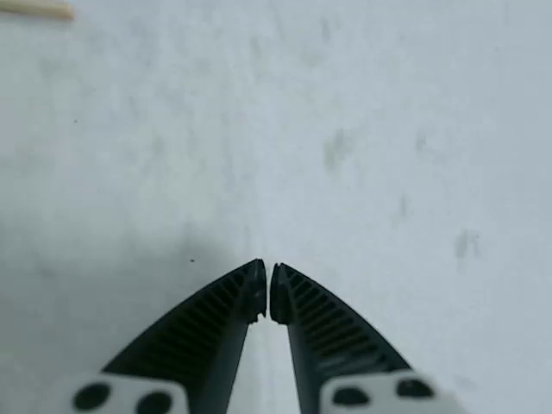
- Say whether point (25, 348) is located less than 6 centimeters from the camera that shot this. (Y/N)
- N
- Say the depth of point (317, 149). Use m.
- The depth is 0.187 meters.
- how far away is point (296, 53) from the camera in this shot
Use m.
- Around 0.189 meters.
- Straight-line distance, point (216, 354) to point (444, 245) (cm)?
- Roughly 15.6 centimeters.
